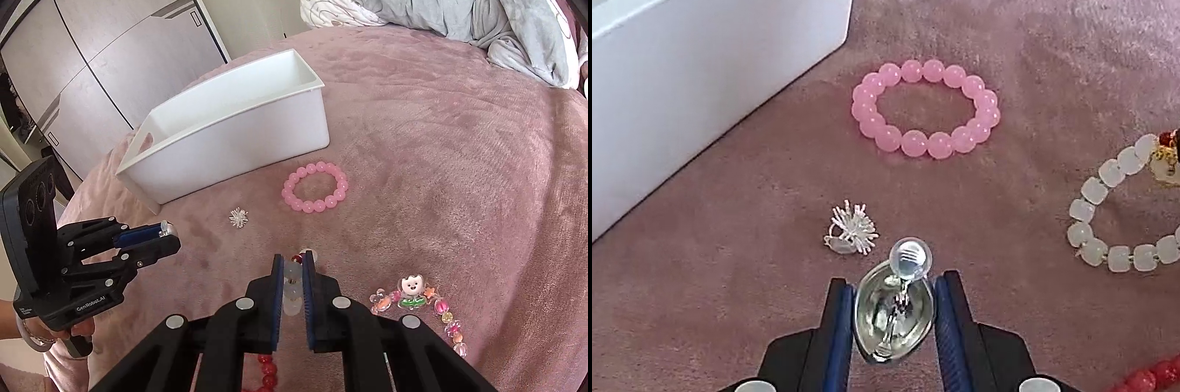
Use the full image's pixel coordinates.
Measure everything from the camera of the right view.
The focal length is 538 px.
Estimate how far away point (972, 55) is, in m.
0.296
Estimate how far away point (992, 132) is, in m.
0.254
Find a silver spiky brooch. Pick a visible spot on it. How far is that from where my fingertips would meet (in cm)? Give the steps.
Where the fingertips would meet: pixel (883, 298), depth ≈ 13.1 cm
Silver spiky brooch: pixel (854, 233), depth ≈ 20.1 cm
Ahead = object depth − fingertip depth = 20.1 − 13.1 = 7.0 cm
Right of the fingertips ≈ -1.1 cm
Down from the fingertips ≈ -0.6 cm
Straight-line distance = √(ahead² + right² + down²) = √(7.0² + (-1.1)² + (-0.6)²) = 7.1 cm
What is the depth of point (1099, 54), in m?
0.295
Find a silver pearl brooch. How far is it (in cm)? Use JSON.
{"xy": [893, 316], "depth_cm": 11.5}
